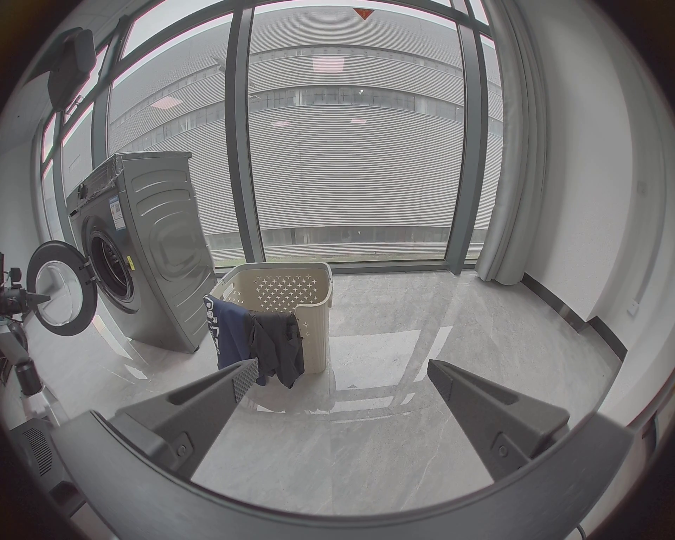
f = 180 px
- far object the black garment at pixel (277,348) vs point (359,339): Point (359,339).
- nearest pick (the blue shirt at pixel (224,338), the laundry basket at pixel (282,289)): The blue shirt.
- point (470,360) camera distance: 63 centimeters.
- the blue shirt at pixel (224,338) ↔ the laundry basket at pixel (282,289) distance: 30 centimeters.
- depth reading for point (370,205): 117 centimeters.
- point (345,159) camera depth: 101 centimeters.
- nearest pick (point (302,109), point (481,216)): Point (302,109).
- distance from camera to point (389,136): 95 centimeters.
